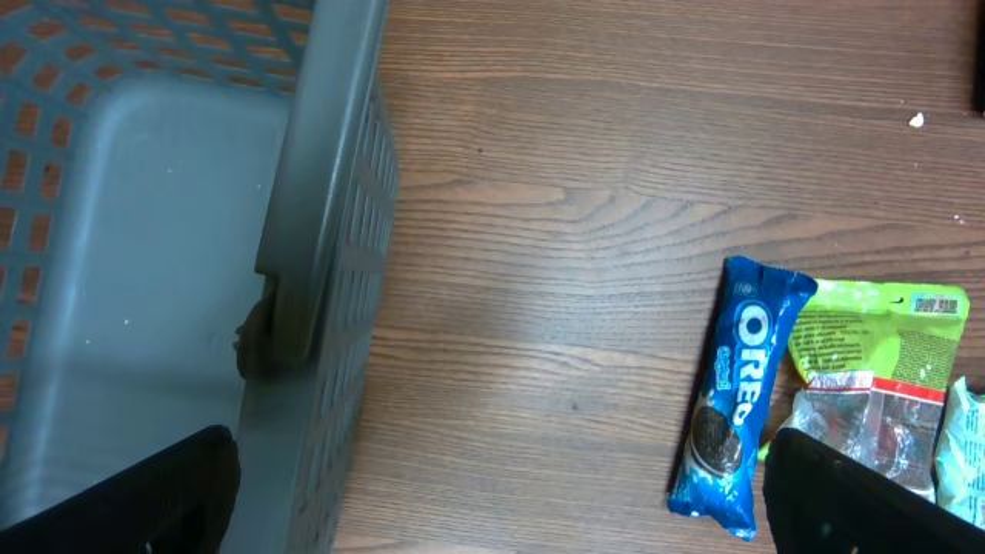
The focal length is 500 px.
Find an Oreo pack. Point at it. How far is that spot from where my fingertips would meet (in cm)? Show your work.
Where the fingertips would meet: at (490, 455), depth ~ 9.5 cm
Oreo pack: at (767, 291), depth ~ 36.5 cm
Forward = object depth - fingertip depth = 36.5 - 9.5 = 27.0 cm
Right of the fingertips ~ 20.1 cm
Down from the fingertips ~ -2.4 cm
Total distance = sqrt(forward**2 + right**2 + down**2) = sqrt(27.0**2 + 20.1**2 + (-2.4)**2) = 33.7 cm
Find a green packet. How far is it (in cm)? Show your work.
Position in the image: (878, 330)
Edges: (794, 363), (944, 392)
Apparent span = sqrt((944 - 794)**2 + (392 - 363)**2) = 153 px
Physical span ~ 11.1 cm
Depth = focal length * physical span / apparent span = 500 * 11.1 / 153 = 36.3 cm
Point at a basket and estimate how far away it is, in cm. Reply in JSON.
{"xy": [200, 160], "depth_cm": 38.2}
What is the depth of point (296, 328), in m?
0.12
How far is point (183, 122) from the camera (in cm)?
38.3
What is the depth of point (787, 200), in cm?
39.8
